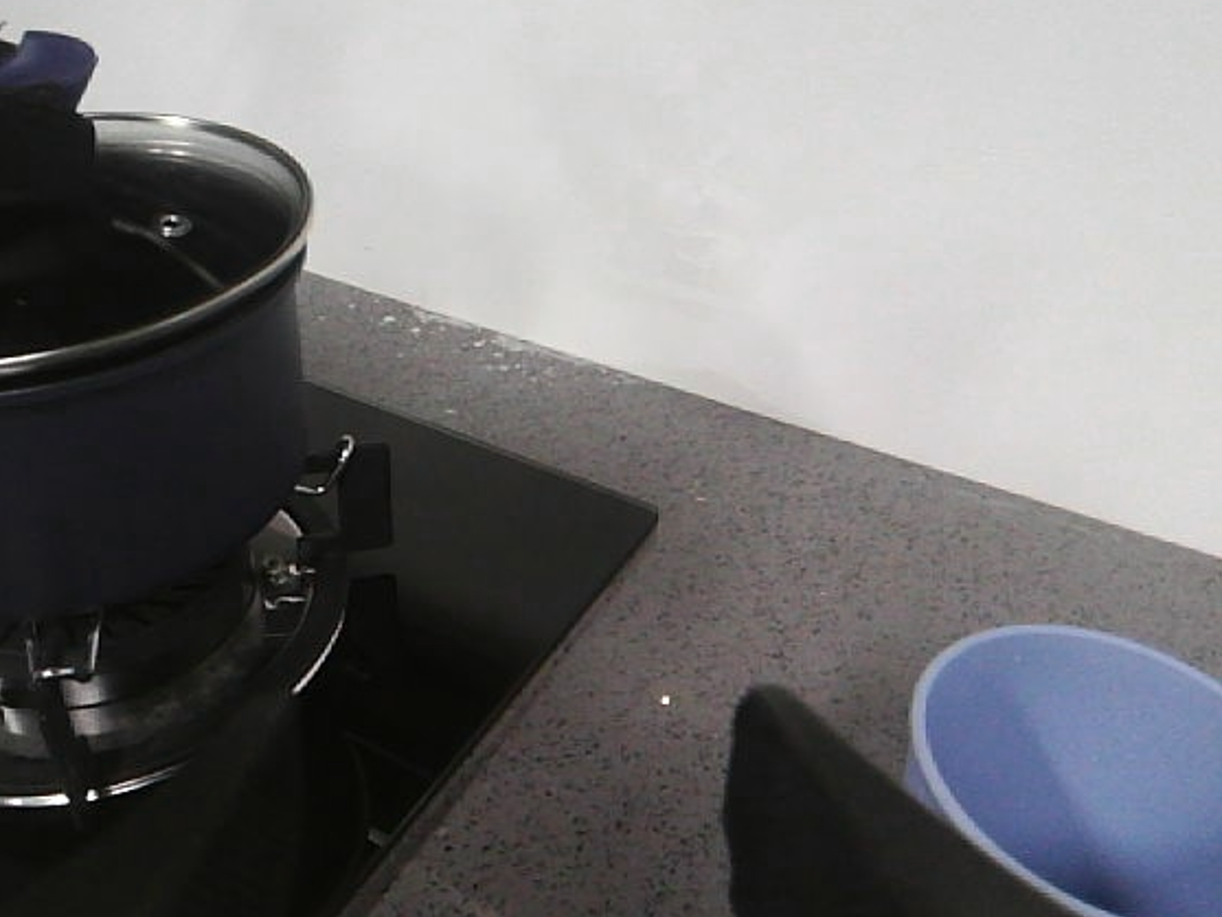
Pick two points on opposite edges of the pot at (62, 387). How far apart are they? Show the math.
True size: about 11.4 cm
Edge pixels: (65, 202), (65, 613)
Apparent size = 613 - 202 = 411 px
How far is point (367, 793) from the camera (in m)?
0.34
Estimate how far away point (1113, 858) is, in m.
0.27
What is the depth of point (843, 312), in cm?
47.5
